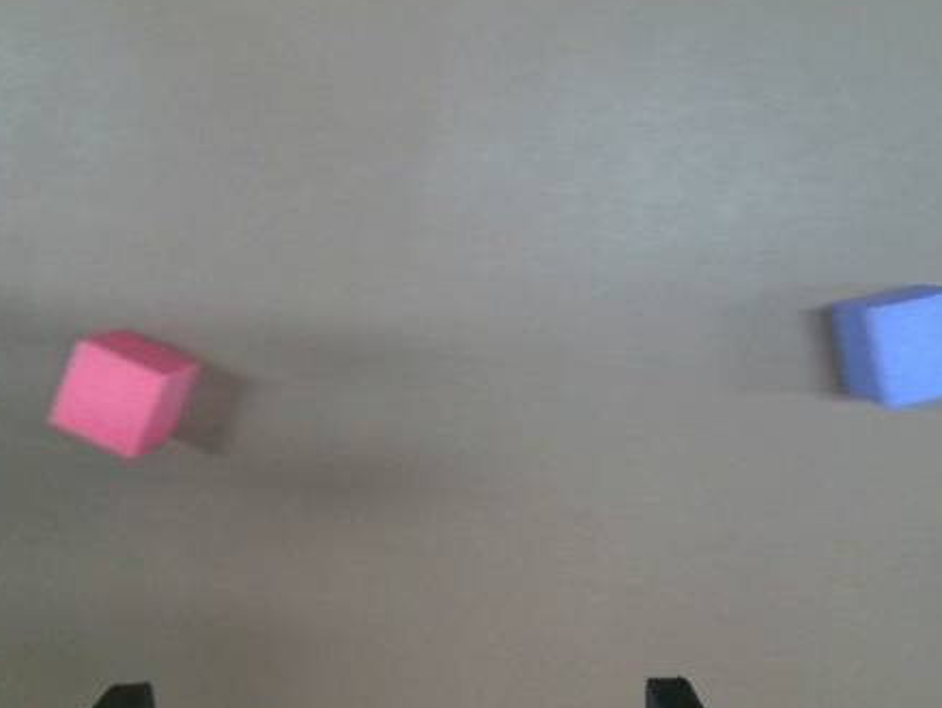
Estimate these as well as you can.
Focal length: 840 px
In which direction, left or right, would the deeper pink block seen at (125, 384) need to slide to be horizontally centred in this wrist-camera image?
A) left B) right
B
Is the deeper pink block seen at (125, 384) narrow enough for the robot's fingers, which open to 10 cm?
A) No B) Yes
B
